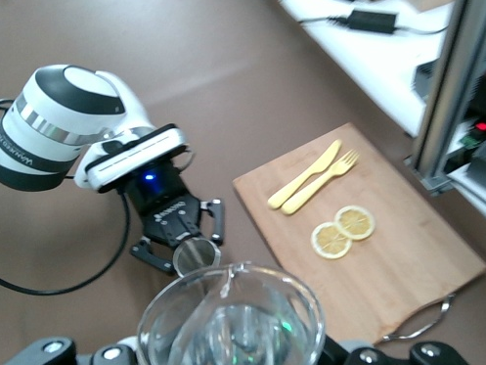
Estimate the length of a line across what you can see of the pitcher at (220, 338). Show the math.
True span ~ 5.9 cm
Edge pixels: (138, 338), (325, 338)
Span in pixels = 325 - 138 = 187 px
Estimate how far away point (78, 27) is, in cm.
102.4
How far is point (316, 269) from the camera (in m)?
0.538
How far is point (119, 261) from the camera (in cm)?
60.1
